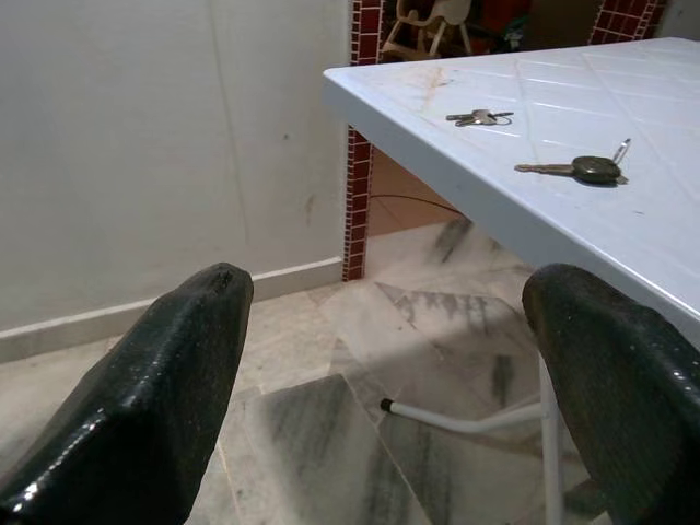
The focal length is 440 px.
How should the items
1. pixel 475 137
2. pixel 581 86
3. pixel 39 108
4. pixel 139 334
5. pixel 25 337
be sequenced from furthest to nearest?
pixel 25 337 → pixel 39 108 → pixel 581 86 → pixel 475 137 → pixel 139 334

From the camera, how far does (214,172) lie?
1.012 m

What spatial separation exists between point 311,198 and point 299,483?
0.658m

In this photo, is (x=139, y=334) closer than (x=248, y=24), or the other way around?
(x=139, y=334)

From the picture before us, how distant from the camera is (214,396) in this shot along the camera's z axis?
0.257 ft

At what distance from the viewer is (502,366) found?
1.085m

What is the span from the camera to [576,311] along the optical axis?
0.082 meters

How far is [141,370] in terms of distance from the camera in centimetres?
6.1

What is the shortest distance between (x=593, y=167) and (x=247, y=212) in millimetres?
870

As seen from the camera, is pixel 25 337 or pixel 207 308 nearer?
pixel 207 308

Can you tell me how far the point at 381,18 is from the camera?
3.137 ft

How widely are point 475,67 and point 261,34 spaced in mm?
493

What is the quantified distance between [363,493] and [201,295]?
90.3 cm

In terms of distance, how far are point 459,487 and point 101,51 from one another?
108.4cm

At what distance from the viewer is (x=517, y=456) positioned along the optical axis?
2.971 feet

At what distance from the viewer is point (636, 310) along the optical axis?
0.074 metres

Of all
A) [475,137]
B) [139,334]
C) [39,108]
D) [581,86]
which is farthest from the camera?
[39,108]

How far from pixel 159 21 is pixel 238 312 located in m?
0.945

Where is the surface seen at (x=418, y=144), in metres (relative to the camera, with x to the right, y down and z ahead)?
(0.064, -0.104, 0.420)

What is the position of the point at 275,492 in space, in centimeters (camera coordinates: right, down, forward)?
(-14.7, 46.1, 85.3)

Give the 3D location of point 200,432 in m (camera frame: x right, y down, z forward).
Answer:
(-0.025, 0.029, 0.072)

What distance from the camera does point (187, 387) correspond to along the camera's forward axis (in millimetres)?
67

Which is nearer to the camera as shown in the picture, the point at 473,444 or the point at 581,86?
the point at 581,86
